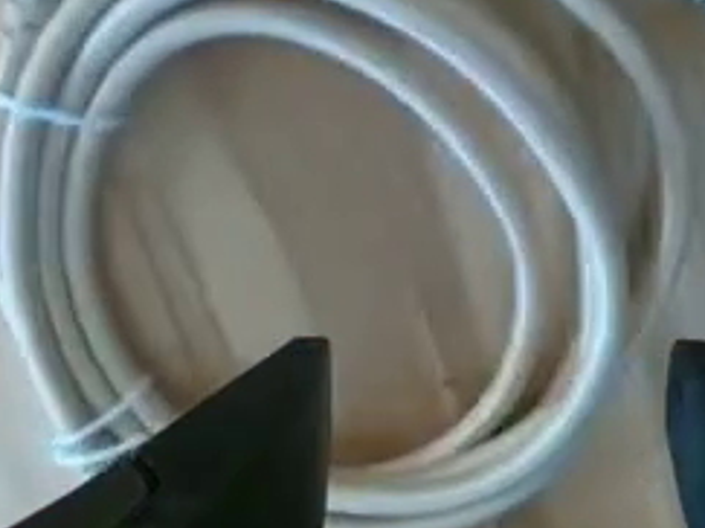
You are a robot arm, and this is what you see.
### Looking at this photo, would you say the spot at pixel (686, 291) is nearer to the camera than the spot at pixel (259, 506)?
No

### dist the spot at pixel (91, 195) to the spot at pixel (259, 506)? No need to be exact.
13 cm

### Let me know the depth of the spot at pixel (91, 195). No need to be exact.
20 cm

### Can you tell how far the spot at pixel (39, 401) is from the camera? No need to be exact.
23 cm

### i need the depth for the spot at pixel (558, 439)
No need to be exact.
19 cm

